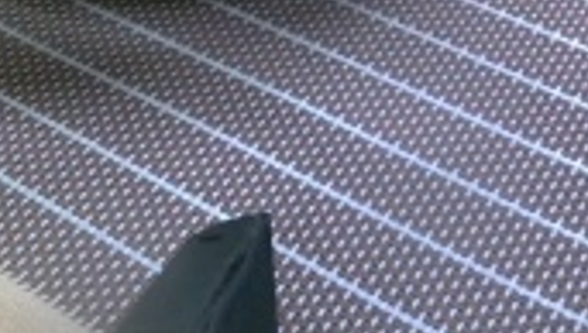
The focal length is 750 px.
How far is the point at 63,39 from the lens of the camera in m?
0.153

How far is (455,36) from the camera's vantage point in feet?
0.462

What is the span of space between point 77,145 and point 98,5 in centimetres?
3.5

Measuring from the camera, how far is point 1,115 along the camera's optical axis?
143 millimetres

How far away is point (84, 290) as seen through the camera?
119mm

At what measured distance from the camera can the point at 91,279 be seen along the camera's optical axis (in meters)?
0.120

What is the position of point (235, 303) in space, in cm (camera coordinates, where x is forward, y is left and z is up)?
(7.5, 0.6, -1.4)

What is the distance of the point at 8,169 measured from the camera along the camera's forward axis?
0.135m

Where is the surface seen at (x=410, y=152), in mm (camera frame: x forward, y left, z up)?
(127, -20, 2)

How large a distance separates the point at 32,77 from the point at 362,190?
67 millimetres

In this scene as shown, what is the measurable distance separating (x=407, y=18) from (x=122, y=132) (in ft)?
0.187

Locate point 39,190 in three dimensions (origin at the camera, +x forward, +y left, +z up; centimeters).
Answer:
(13.2, 4.1, -0.4)

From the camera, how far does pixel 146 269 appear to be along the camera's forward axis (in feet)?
0.394

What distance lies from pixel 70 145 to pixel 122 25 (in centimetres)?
2.9

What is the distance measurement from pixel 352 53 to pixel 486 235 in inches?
1.80

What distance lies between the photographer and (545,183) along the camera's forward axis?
0.119 metres

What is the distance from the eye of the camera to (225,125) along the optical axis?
0.135m
